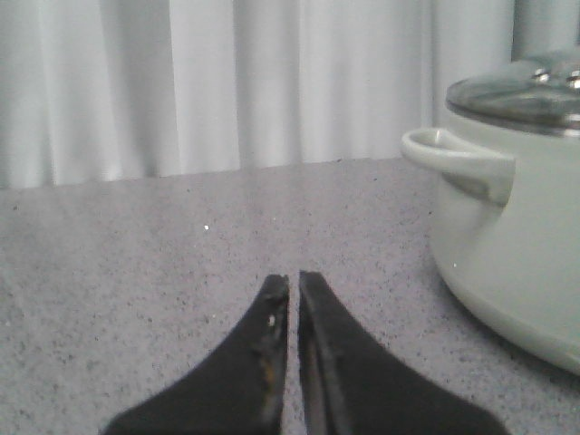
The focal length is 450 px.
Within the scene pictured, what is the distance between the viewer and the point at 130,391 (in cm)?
26.3

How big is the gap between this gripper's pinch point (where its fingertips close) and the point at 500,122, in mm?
171

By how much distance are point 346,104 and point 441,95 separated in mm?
139

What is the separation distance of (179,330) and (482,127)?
0.234m

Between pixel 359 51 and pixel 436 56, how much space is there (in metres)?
0.113

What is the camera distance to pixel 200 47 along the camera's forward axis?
2.011ft

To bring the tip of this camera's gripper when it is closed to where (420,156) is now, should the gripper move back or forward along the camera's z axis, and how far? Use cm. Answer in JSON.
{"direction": "forward", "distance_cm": 12.7}

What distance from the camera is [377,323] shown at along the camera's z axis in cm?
30.5

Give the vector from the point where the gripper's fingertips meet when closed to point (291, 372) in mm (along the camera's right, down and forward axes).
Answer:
(1, 71, 153)

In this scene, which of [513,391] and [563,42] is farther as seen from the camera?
[563,42]

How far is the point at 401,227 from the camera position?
448mm

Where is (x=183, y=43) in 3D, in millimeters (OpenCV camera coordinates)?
(-146, -212, 611)

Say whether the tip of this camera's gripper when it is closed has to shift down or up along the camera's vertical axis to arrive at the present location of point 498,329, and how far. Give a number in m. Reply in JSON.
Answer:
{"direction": "down", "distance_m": 0.042}

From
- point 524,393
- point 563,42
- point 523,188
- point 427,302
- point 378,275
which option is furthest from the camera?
point 563,42

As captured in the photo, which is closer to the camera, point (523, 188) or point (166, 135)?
point (523, 188)

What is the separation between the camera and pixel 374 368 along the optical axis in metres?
0.069

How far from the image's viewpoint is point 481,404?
0.236 metres

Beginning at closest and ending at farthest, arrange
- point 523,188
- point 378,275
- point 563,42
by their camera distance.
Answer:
1. point 523,188
2. point 378,275
3. point 563,42

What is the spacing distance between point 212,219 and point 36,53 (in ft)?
1.206

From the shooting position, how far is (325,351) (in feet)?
0.246

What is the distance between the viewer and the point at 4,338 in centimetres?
32.1

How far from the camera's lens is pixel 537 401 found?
23.6 centimetres

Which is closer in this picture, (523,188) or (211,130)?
(523,188)

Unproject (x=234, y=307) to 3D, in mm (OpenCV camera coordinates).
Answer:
(-42, 81, 335)

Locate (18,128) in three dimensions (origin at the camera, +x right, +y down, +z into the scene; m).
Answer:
(-0.394, -0.103, 0.653)

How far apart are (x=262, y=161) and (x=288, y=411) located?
18.61 inches

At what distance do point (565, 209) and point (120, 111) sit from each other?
22.70 inches
